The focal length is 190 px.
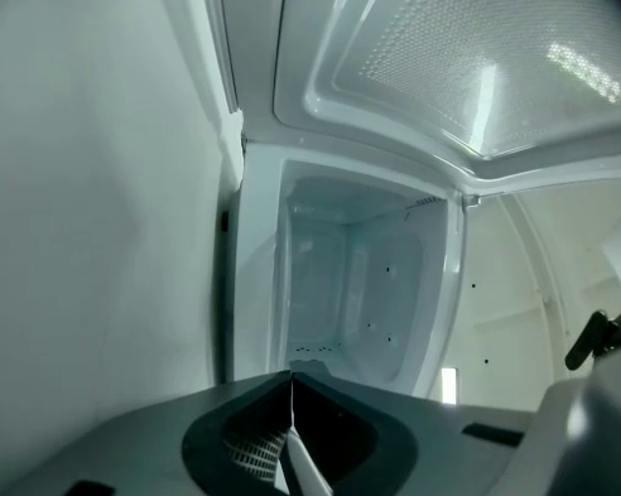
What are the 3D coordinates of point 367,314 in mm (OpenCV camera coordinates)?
(111, 125, 342)

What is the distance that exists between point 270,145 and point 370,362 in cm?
34.5

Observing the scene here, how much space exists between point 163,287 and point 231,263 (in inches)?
2.43

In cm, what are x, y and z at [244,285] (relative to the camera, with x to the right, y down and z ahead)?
(-4.6, 2.6, 12.5)

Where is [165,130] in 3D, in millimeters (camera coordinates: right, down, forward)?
(-57, -50, 60)

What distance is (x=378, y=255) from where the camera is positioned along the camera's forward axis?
0.334 metres

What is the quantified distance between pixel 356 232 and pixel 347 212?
57mm

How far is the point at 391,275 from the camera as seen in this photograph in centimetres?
29.0

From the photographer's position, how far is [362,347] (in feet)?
1.088

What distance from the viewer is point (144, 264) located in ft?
0.185

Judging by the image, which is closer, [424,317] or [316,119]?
[316,119]

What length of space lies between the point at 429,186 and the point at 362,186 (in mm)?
73

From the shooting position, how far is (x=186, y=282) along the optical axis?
10.4 centimetres

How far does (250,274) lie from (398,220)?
223 millimetres

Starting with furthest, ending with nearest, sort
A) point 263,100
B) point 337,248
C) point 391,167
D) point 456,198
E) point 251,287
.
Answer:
1. point 337,248
2. point 456,198
3. point 391,167
4. point 251,287
5. point 263,100

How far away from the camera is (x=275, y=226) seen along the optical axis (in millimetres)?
133

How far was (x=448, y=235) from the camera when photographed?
180 millimetres

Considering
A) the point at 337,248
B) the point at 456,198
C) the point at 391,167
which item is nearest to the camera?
the point at 391,167

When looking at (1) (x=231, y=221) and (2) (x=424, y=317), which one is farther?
(2) (x=424, y=317)

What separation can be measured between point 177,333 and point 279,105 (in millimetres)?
144

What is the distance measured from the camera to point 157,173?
0.061 metres

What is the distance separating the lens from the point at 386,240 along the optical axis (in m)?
0.301

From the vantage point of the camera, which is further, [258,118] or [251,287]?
[251,287]
